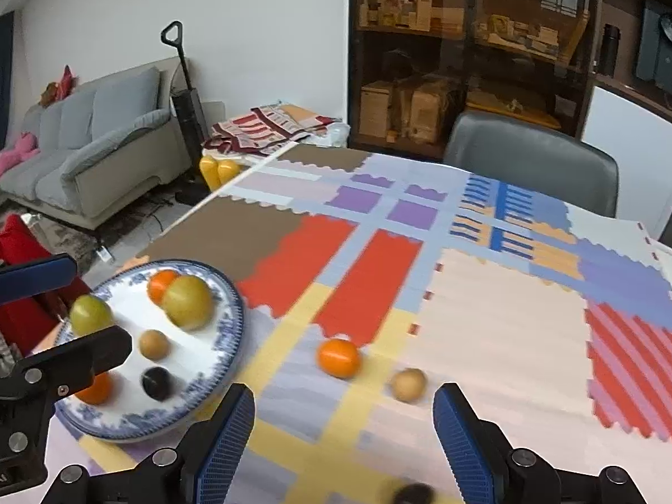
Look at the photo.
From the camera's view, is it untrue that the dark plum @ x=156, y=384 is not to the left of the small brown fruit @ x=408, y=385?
Yes.
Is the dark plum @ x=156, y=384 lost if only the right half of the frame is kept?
Yes.
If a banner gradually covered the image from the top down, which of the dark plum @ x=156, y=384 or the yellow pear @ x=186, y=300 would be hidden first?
The yellow pear.
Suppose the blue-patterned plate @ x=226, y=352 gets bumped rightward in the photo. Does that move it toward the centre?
Yes.
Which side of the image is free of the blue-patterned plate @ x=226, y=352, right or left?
Right.
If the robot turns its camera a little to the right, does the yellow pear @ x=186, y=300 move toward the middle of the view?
No.
